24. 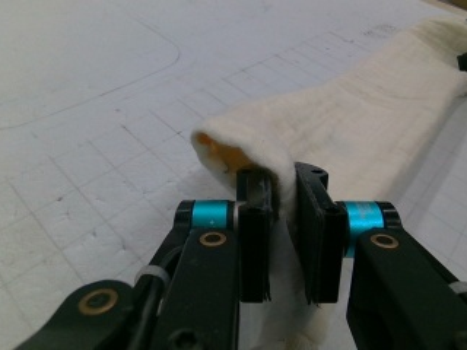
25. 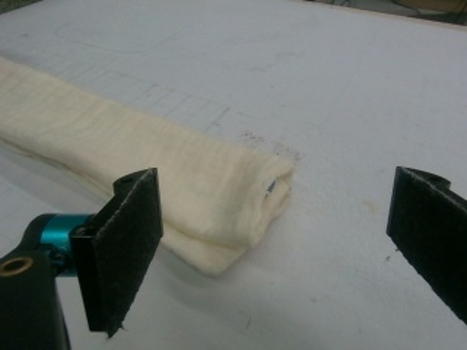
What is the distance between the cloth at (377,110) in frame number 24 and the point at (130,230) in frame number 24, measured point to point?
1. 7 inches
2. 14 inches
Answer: 1
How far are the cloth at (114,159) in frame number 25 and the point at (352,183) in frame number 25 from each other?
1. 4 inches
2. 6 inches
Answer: 2
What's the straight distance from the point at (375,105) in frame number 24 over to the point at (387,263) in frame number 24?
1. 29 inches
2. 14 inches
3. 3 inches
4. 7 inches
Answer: 4
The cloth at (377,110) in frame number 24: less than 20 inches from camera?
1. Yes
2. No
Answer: 1
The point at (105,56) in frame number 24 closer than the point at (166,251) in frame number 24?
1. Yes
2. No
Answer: 2
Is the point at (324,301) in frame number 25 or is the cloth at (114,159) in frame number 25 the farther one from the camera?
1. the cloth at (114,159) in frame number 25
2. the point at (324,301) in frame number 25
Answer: 1
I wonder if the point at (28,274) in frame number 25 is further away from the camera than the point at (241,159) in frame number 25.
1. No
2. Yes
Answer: 1
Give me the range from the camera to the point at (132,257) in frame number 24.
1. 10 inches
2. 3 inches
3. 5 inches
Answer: 3
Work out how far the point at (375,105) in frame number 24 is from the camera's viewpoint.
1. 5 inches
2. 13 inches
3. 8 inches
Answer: 3
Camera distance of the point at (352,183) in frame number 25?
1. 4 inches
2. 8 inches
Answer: 2
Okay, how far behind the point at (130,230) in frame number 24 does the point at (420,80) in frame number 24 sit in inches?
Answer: 4 inches.
